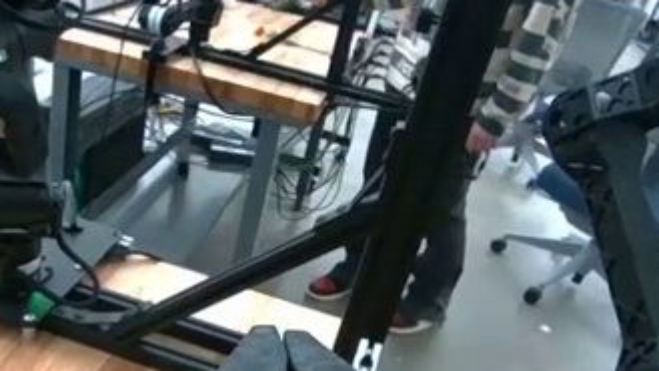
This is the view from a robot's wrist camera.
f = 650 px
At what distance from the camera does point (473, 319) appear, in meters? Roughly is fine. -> Depth: 2.53 meters.
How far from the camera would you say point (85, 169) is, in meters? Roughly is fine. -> About 1.95 meters.
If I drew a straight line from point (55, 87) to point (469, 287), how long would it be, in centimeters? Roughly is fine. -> It's about 183 centimeters.
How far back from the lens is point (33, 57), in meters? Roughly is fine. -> Roughly 0.42 meters.
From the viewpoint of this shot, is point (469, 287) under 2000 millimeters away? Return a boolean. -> false
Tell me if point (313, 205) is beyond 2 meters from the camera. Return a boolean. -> true
